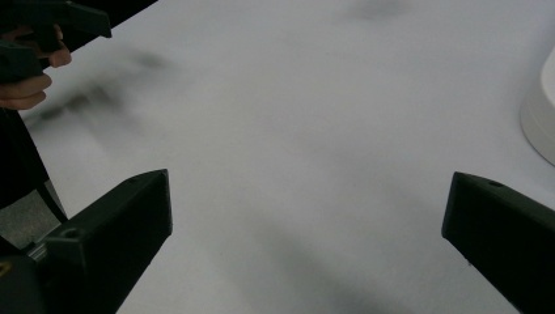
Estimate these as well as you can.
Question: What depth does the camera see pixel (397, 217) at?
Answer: Approximately 15.6cm.

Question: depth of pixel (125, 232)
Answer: Maybe 6.9cm.

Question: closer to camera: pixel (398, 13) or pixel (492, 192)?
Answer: Pixel (492, 192), I think.

